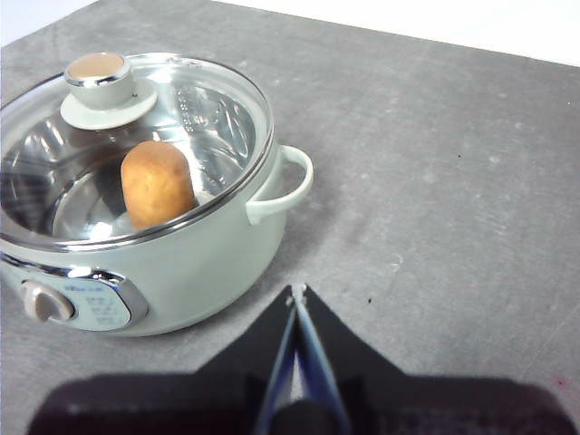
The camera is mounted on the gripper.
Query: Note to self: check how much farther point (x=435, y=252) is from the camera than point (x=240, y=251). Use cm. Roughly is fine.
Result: 9
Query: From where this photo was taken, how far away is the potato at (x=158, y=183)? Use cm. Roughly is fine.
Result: 33
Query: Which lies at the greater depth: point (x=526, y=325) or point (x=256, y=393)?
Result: point (x=526, y=325)
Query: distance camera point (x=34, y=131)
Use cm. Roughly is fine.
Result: 37
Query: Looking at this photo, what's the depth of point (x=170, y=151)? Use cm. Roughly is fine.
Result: 36
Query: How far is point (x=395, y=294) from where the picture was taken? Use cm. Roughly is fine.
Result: 38
